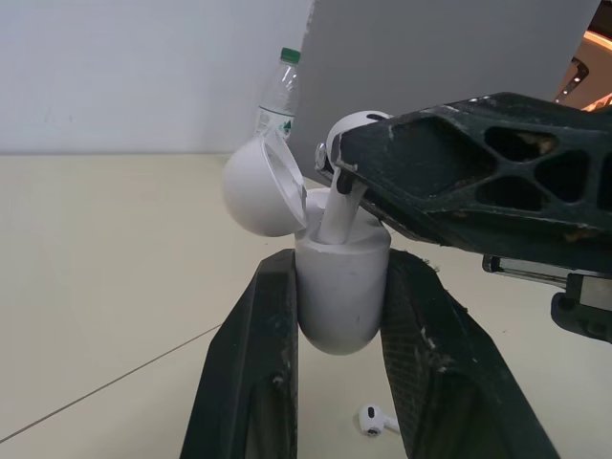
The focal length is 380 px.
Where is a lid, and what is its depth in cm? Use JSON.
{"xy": [251, 186], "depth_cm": 7.4}
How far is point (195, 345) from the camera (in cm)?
25.6
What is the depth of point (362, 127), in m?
0.07
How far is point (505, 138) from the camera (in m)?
0.06
